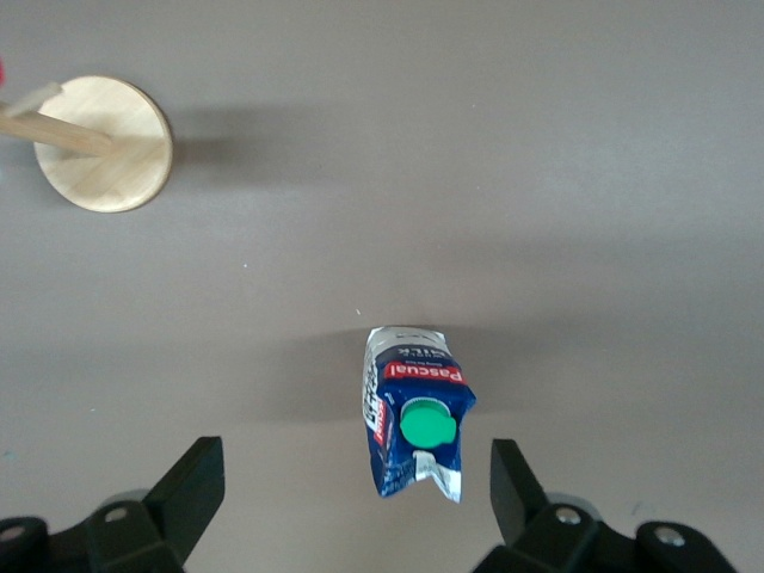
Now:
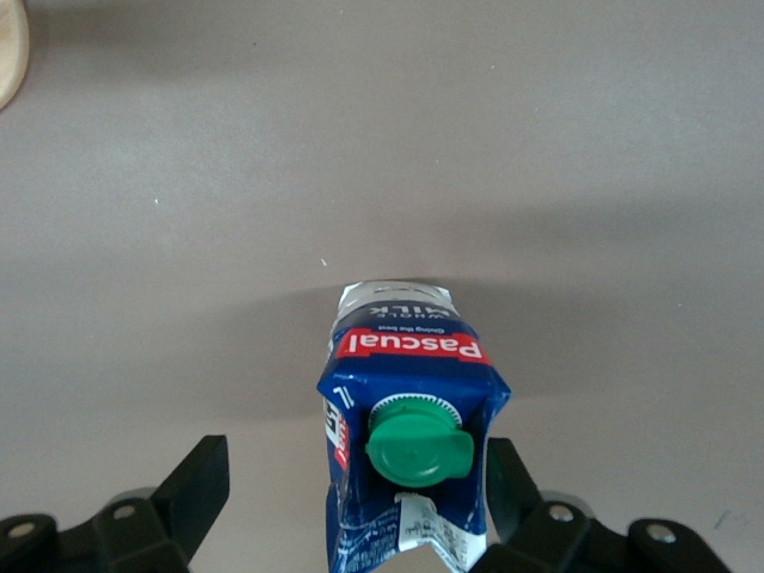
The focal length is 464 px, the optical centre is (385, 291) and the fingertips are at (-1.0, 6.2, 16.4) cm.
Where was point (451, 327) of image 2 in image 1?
[446, 363]
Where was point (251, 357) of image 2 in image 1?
[303, 376]
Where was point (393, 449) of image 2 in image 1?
[413, 426]
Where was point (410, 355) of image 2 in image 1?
[423, 378]
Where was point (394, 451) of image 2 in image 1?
[414, 427]
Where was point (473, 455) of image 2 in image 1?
[455, 431]
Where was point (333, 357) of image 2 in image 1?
[381, 377]
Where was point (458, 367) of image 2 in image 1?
[449, 385]
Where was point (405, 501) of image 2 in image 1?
[418, 456]
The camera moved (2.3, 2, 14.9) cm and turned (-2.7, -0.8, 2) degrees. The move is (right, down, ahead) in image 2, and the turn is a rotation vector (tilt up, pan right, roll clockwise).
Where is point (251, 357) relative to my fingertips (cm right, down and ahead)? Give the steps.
Match in image 1: (303, 376)
Lens distortion: small
With the camera's turn undone = (303, 376) rotated by (2.7, 0.8, -2) degrees = (313, 356)
Shift in x = 313 − 251 = 62 px
Pixels from centre = 313 − 385 = -72 px
Depth = (focal length × move right − pixels from centre × move ahead) ÷ shift = (464 × 2.3 − (-72) × 14.9) ÷ 62 = (1067.2 − (-1072.8)) ÷ 62 = 2140 ÷ 62 = 34.5 cm
Right of the camera = (x − centre x) × depth ÷ focal length = (251 − 385) × 34.5 ÷ 464 = -10.0 cm
Down from the camera = (y − centre y) × depth ÷ focal length = (357 − 291) × 34.5 ÷ 464 = 4.9 cm
From the fingertips = (right, down, depth) − fingertips = (-10.0, 4.9, 34.5) − (-1.0, 6.2, 16.4) = (-9.0, -1.3, 18.1) cm
Between the fingers? no
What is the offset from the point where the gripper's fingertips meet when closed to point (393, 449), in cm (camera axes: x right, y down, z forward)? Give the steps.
Match in image 1: (413, 426)
Lens distortion: small
With the camera's turn undone = (413, 426) rotated by (2.7, 0.8, -2) degrees = (423, 402)
Shift in y = 402 − 449 = -47 px
Pixels from centre = 402 − 291 = 111 px
Depth = (focal length × move down − pixels from centre × move ahead) ÷ shift = (464 × 2 − 111 × 14.9) ÷ (-47) = (928 − 1653.9) ÷ (-47) = -725.9 ÷ (-47) = 15.4 cm
Right of the camera = (x − centre x) × depth ÷ focal length = (393 − 385) × 15.4 ÷ 464 = 0.3 cm
Down from the camera = (y − centre y) × depth ÷ focal length = (449 − 291) × 15.4 ÷ 464 = 5.2 cm
From the fingertips = (right, down, depth) − fingertips = (0.3, 5.2, 15.4) − (-1.0, 6.2, 16.4) = (1.3, -1.0, -1.0) cm
Between the fingers? maybe
